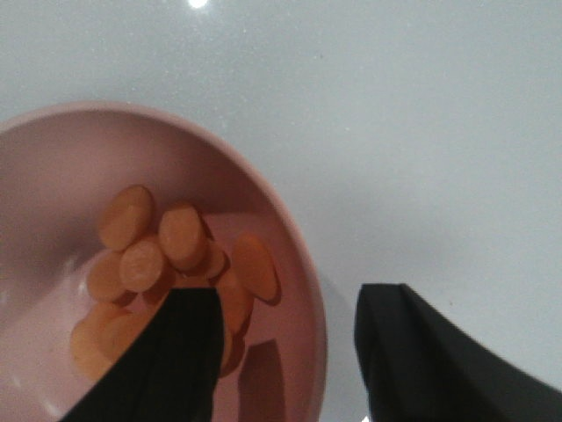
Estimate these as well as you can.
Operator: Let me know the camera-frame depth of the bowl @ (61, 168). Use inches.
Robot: 6 inches
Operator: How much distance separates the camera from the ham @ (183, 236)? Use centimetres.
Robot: 17 centimetres
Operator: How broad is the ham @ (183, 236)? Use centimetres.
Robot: 2 centimetres
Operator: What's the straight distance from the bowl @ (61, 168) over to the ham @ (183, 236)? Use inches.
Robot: 2 inches
